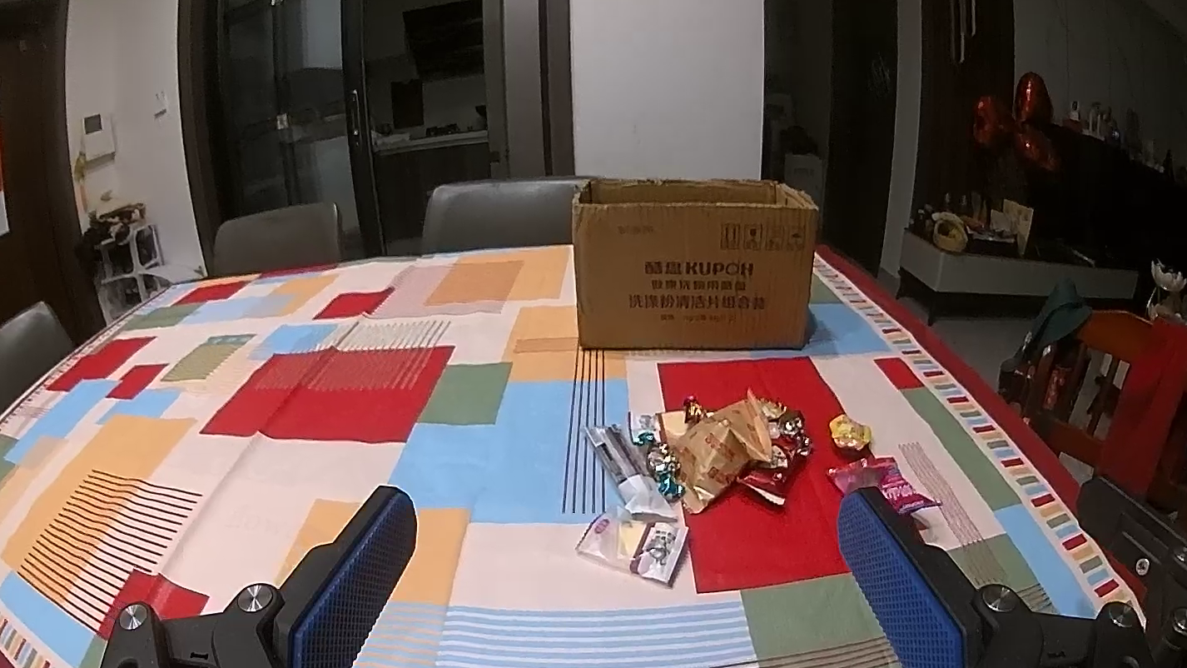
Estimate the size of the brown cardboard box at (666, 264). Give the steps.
Actual span ≈ 22.8 cm
Opposite edges: (575, 264), (811, 265)
Apparent span = √((811 − 575)² + (265 − 264)²) = 236 px
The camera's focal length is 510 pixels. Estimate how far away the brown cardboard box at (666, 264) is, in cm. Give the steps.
Distance = focal length × actual span ÷ apparent span = 510 × 22.8 ÷ 236 = 49.3 cm
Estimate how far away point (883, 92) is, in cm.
247.6
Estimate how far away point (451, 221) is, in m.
0.907
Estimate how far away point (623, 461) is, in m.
0.349
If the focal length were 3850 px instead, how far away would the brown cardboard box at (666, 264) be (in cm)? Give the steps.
Distance = focal length × actual span ÷ apparent span = 3850 × 22.8 ÷ 236 = 371.9 cm
